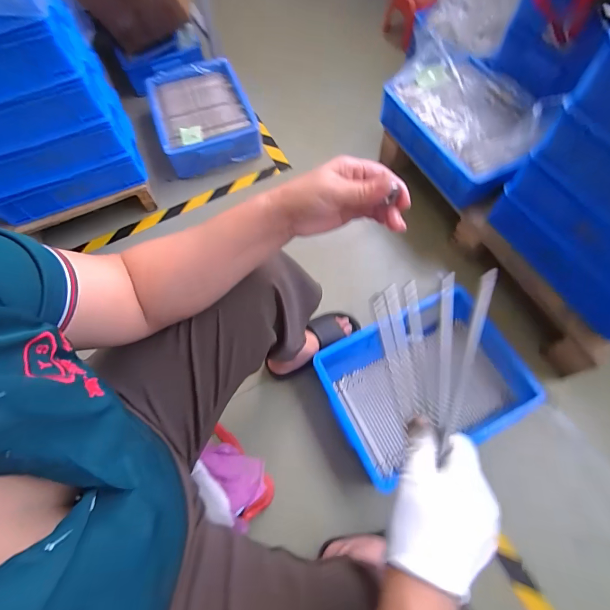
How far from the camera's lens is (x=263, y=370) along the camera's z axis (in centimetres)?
82.0

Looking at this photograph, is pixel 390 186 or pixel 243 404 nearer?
pixel 390 186

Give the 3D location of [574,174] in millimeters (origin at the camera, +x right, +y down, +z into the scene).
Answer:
(522, -254, 652)

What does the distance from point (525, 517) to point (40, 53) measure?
144.6cm

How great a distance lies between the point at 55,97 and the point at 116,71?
27.35 inches

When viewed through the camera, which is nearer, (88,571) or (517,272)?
(88,571)

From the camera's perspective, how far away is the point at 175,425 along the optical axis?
0.45 m

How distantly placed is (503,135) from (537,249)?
0.30 metres

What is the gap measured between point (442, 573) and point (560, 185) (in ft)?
2.50

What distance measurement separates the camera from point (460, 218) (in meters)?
0.93

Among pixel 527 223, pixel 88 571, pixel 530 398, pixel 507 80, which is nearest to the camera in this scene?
pixel 88 571

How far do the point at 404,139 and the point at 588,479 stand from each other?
38.37 inches

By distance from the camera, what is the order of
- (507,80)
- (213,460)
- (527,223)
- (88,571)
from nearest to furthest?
(88,571) < (213,460) < (527,223) < (507,80)

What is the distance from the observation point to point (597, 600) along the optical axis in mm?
668

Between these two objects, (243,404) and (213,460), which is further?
(243,404)

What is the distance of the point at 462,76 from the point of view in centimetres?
97.7

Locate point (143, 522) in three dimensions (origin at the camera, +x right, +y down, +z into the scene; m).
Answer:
(-0.123, 0.165, 0.255)

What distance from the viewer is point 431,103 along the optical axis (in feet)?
3.01

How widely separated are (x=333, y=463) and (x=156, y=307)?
658mm

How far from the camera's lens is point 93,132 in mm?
857

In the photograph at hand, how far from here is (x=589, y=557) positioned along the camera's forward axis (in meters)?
0.71

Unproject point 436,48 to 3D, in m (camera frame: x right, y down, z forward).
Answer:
(0.382, -0.745, 0.976)

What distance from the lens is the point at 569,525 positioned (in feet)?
2.44
